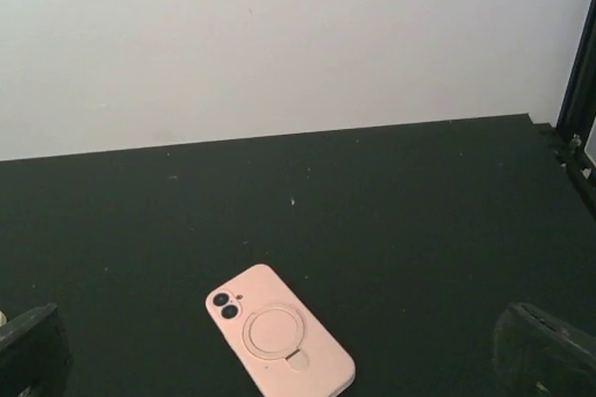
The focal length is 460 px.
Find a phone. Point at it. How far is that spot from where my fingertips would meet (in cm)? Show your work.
Where the fingertips would meet: pixel (281, 330), depth ≈ 9.6 cm
Phone: pixel (298, 365), depth ≈ 37.8 cm
Forward = object depth - fingertip depth = 37.8 - 9.6 = 28.2 cm
Right of the fingertips ≈ 2.2 cm
Down from the fingertips ≈ 12.8 cm
Straight-line distance = √(forward² + right² + down²) = √(28.2² + 2.2² + 12.8²) = 31.0 cm
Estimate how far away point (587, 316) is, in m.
0.38
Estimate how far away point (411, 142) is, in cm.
59.4
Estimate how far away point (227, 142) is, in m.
0.66
